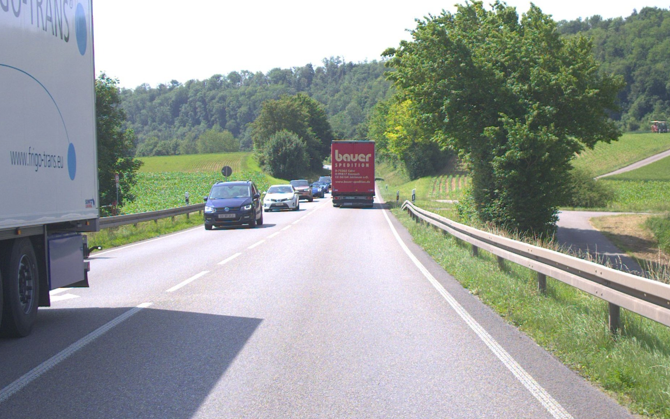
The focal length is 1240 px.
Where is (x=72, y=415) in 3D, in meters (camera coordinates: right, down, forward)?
(-1.72, 1.34, 8.12)

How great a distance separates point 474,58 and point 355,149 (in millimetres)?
26886

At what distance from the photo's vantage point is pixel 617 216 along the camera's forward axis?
72904mm

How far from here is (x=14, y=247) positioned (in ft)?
38.6

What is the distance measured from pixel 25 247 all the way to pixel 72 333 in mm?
1105

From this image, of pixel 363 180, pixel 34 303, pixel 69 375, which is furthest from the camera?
pixel 363 180

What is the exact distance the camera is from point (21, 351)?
11.3 m

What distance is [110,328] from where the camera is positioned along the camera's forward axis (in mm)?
12907

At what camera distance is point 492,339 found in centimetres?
1229

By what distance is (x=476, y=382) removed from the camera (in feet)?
31.9

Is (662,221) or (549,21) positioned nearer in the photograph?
(549,21)

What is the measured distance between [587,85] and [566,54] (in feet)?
6.68

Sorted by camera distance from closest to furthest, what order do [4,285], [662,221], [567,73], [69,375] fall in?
1. [69,375]
2. [4,285]
3. [567,73]
4. [662,221]

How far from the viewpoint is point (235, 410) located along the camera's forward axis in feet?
27.4

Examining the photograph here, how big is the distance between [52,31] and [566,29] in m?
35.7

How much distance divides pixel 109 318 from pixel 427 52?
43149 millimetres

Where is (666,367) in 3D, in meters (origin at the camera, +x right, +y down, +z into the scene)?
(2.52, 1.19, 9.40)

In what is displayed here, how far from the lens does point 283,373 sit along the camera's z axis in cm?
998

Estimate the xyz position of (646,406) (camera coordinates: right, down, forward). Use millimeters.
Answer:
(2139, 1340, 8515)

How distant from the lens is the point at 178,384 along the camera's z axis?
9.38 m

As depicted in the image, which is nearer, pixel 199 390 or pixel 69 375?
pixel 199 390

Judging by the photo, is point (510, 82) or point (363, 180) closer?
point (510, 82)

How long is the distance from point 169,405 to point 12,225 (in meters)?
3.44
